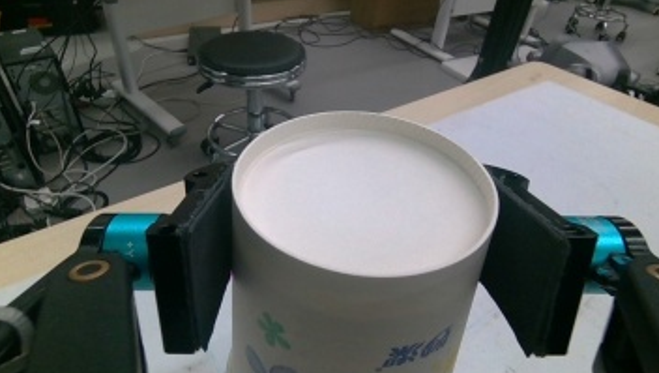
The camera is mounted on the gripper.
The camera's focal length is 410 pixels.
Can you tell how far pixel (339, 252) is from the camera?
Depth: 0.075 m.
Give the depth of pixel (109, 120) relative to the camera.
1.575 m, roughly.
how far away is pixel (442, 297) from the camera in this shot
0.073 m, roughly.
